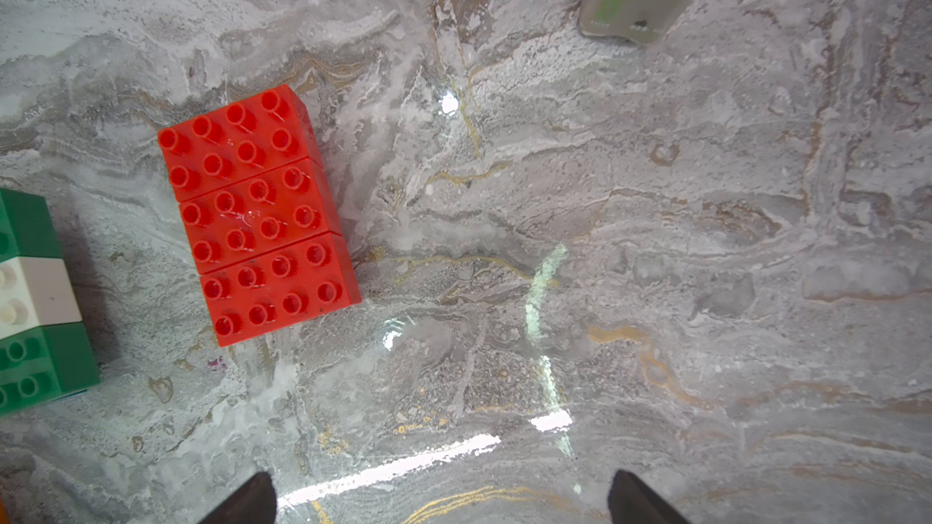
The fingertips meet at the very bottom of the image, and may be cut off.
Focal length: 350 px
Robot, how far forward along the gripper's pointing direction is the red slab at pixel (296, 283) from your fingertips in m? 0.078 m
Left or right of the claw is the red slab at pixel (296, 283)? left
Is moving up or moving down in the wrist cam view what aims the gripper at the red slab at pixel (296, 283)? up
